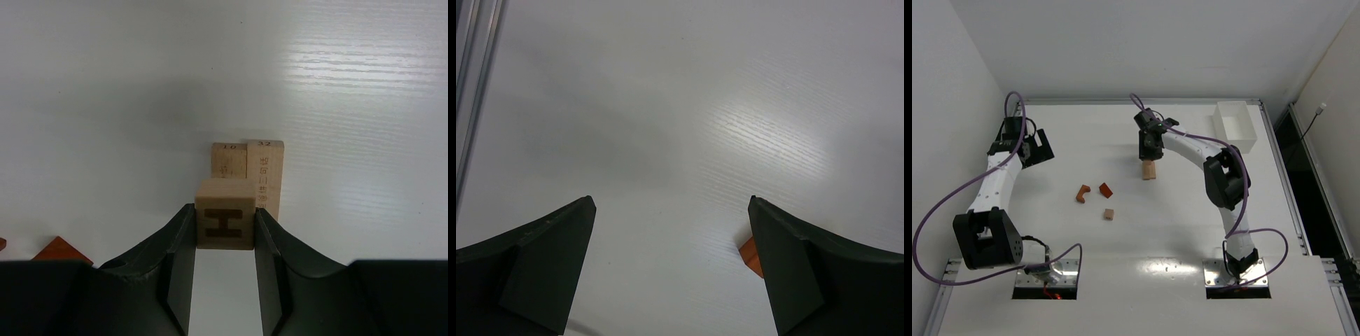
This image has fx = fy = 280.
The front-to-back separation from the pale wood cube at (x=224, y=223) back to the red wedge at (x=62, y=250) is 4.4 in.
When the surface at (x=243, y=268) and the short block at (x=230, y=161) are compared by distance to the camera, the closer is the short block at (x=230, y=161).
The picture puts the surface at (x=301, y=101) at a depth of 7.1 in.
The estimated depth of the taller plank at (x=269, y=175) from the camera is 7.4 in.
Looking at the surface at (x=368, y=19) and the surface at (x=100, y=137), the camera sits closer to the surface at (x=368, y=19).
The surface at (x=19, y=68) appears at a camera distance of 7.5 in.
